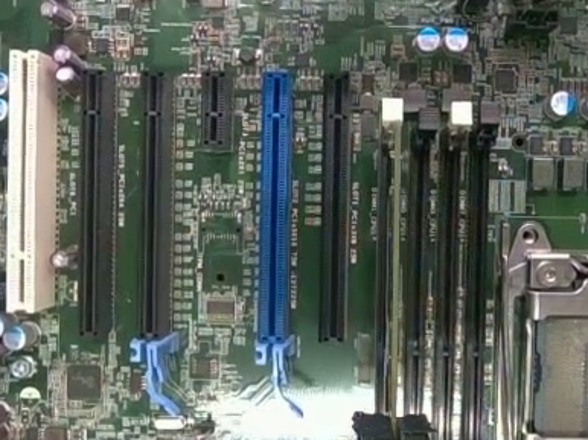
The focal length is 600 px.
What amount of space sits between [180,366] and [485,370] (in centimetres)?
10.6

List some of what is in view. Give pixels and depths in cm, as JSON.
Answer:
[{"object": "ram", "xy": [396, 250], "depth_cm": 20.0}]

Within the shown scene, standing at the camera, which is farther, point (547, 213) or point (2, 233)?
point (2, 233)

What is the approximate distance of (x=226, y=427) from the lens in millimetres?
215

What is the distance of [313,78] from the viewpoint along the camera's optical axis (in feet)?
0.683

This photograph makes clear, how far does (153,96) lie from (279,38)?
1.87 inches

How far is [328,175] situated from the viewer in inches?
8.09

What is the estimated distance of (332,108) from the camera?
199mm

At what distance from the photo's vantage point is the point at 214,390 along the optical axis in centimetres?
21.5

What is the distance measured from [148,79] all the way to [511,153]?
0.415 ft

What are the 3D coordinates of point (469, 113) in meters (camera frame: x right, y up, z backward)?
(0.055, 0.034, -0.184)

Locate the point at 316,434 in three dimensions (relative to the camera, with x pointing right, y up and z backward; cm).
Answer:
(0.8, -7.5, -21.1)

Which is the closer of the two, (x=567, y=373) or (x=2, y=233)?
(x=567, y=373)

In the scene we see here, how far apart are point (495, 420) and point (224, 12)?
17.0cm

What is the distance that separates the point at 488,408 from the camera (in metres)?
0.202

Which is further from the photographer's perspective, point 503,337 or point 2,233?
point 2,233

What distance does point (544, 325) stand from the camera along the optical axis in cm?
19.8

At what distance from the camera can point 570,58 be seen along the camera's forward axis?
0.647ft
